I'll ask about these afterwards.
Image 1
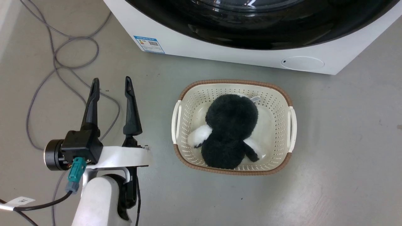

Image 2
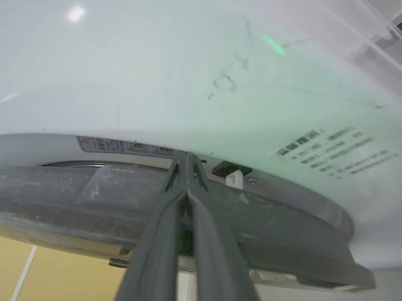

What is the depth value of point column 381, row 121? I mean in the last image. Its depth is about 82 millimetres.
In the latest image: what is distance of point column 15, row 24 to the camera Somewhere near 51 millimetres.
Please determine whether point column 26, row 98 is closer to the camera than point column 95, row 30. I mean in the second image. no
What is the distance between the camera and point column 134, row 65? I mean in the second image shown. It's about 63 millimetres away.
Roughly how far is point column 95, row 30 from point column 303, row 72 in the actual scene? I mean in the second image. My estimate is 61 millimetres.
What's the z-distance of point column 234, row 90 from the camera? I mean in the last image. I'd estimate 66 millimetres.
